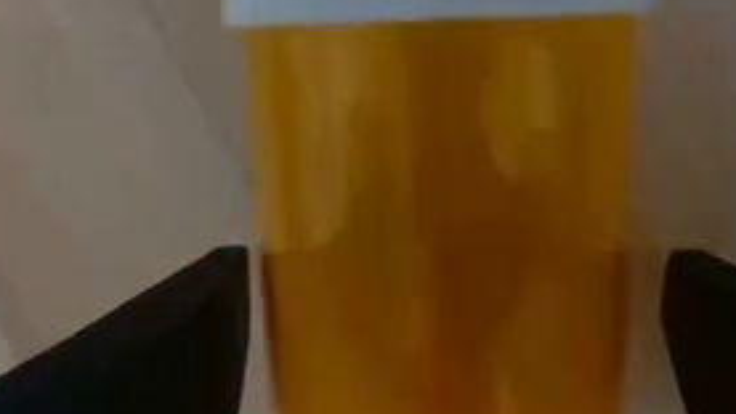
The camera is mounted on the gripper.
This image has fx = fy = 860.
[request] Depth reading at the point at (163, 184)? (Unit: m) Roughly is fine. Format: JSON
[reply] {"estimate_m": 0.17}
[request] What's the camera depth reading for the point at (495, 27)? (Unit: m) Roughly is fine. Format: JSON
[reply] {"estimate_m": 0.09}
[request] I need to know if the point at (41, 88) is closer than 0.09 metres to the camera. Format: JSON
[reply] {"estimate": false}
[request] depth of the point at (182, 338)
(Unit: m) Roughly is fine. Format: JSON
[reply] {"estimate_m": 0.08}
